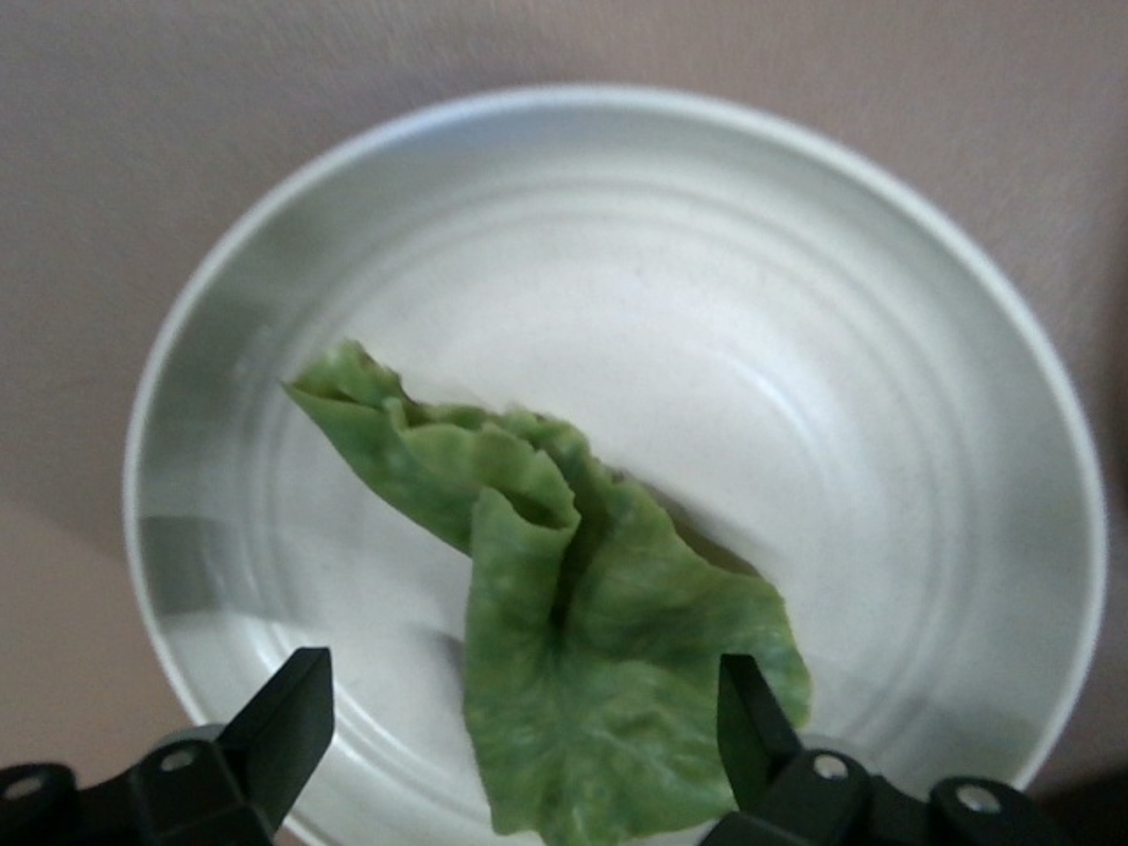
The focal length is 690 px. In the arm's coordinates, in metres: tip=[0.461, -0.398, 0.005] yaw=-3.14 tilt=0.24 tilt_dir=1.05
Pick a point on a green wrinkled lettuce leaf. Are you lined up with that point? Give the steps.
Green wrinkled lettuce leaf: at (601, 624)
Where the gripper would land: (526, 688)
Error right in the image ≈ 0.019 m
Error up in the image ≈ 0.022 m
Image right, in the arm's axes = (cos(yaw), sin(yaw)) = (cos(-3.14), sin(-3.14)) = (-1.000, -0.002)
Image up, in the arm's axes = (-sin(yaw), cos(yaw)) = (0.002, -1.000)
Move = error right · image right + error up · image up = 0.019 · (-1.000, -0.002) + 0.022 · (0.002, -1.000) = (-0.019, -0.022) m
New position = tip + move = (0.461, -0.398) + (-0.019, -0.022) = (0.442, -0.420) m
Length of the move = √((-0.019)² + (-0.022)²) = 0.029 m
Lined up (within 0.02 m)? 0.029 ≥ 0.02, so no
